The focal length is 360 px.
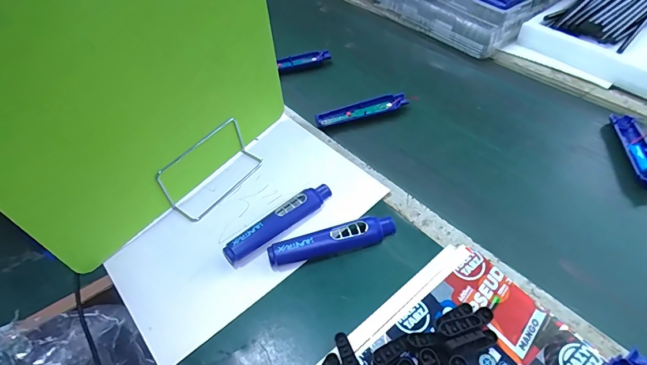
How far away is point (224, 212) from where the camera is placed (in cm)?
54.2

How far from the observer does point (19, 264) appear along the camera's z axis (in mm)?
1417

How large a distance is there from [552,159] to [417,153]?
211 millimetres

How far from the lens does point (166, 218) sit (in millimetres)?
538

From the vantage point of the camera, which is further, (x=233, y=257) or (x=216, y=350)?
(x=233, y=257)

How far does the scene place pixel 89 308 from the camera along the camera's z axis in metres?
0.824

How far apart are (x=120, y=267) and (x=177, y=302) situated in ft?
0.336

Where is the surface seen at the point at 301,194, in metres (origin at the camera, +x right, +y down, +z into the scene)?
(-0.032, 0.017, 0.532)

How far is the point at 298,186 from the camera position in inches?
22.30

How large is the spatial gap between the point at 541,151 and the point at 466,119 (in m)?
0.129

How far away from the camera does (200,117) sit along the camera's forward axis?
1.626ft

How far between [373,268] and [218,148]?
0.297 m

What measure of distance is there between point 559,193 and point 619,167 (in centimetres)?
10.4

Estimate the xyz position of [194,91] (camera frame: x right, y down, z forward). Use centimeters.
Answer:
(-15.8, -11.1, 44.6)

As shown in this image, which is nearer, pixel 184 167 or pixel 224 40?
pixel 224 40

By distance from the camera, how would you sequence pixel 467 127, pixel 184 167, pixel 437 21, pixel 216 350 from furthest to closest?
pixel 437 21, pixel 467 127, pixel 184 167, pixel 216 350

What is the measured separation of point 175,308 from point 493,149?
53.0 cm

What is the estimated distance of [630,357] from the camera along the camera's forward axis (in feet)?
1.177

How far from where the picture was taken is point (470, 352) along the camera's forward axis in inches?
14.96

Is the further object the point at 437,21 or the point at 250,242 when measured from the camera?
the point at 437,21

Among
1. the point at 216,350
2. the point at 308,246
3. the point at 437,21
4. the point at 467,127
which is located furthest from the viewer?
the point at 437,21

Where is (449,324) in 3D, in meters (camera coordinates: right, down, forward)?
(0.135, 0.152, 0.390)

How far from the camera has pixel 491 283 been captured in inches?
16.93
